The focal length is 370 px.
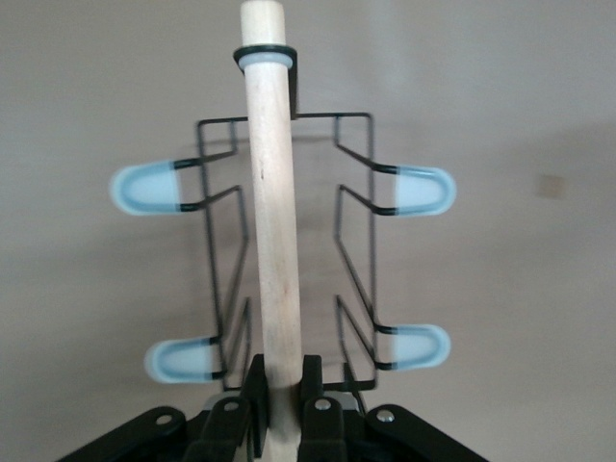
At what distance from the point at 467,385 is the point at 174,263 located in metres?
0.349

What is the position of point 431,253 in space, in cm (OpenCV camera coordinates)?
(12.6, 1.9, 38.9)

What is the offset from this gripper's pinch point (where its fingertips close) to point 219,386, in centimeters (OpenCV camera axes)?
(-8.6, 9.8, 22.9)

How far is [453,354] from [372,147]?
9.66 inches

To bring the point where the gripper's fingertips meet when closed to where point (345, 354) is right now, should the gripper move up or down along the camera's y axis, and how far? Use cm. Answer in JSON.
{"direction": "down", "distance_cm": 6.3}

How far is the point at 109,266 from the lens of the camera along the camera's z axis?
36.0cm

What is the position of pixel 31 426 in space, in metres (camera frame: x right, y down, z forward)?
(-0.288, 0.198, 0.382)

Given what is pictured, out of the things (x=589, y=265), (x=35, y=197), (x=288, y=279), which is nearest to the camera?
(x=288, y=279)

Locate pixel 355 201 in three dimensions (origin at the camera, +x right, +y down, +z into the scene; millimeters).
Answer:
(44, -33, 372)

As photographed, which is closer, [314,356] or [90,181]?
[314,356]

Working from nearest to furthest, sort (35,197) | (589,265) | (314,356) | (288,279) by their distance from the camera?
(288,279) → (314,356) → (35,197) → (589,265)

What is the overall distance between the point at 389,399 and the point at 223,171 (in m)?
0.305

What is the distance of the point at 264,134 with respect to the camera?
0.124 metres

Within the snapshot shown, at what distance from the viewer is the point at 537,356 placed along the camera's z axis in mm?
424

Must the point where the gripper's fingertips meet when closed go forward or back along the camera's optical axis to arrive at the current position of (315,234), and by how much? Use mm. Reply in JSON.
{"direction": "forward", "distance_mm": 210}

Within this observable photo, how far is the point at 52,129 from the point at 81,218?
82mm

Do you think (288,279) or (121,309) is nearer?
(288,279)

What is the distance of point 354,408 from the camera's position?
0.129 m

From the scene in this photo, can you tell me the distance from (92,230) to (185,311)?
117 millimetres

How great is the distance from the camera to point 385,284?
1.282 feet

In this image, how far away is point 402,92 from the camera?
0.356 m

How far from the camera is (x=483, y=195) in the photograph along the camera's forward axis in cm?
38.2

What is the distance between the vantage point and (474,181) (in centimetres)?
37.9

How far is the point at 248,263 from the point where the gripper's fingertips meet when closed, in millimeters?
218

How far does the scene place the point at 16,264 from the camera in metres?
0.351

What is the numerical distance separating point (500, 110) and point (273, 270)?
34.1 cm

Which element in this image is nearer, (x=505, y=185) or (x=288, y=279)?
(x=288, y=279)
